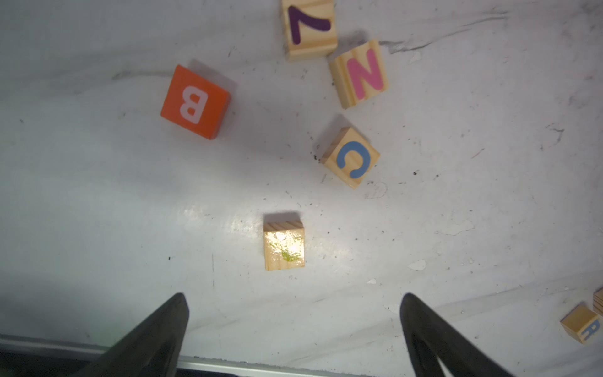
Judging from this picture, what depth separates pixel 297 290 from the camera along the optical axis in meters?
0.18

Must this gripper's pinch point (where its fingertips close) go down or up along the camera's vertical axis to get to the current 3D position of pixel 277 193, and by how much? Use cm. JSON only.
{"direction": "up", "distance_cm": 4.5}

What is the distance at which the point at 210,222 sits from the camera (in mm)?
156

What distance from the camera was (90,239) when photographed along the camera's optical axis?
146 millimetres

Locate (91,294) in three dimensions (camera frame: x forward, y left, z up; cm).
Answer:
(15.5, 15.1, -7.5)

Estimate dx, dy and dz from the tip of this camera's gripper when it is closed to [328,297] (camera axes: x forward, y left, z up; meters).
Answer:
(0.093, -0.028, -0.042)

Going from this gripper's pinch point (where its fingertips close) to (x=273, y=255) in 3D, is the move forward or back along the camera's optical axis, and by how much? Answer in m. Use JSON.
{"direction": "forward", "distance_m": 0.059}

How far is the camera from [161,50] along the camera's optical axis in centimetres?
12.6

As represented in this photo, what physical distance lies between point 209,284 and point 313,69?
0.17 metres

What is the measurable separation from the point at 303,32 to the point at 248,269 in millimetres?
159

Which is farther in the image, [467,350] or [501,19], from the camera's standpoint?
[501,19]

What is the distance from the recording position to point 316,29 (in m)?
0.12

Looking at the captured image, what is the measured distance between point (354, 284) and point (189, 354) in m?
0.15

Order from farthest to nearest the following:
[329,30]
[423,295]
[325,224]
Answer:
[423,295], [325,224], [329,30]

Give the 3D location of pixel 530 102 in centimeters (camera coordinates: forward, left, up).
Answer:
(17.4, -19.3, 6.4)

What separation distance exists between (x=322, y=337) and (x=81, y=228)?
0.21 m

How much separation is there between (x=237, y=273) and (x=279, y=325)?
6.2cm

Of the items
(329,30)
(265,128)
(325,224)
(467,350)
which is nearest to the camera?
(467,350)

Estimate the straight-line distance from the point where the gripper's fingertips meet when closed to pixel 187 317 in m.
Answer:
0.05

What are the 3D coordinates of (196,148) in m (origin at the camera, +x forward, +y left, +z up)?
(0.142, 0.067, 0.024)

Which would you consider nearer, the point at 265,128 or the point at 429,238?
the point at 265,128

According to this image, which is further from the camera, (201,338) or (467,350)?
(201,338)

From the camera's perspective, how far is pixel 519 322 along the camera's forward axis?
0.24m

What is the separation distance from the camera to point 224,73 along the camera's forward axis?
0.441ft

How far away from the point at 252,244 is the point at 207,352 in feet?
0.34

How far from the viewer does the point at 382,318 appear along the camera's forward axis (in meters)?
0.20

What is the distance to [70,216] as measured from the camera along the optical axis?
14.1cm
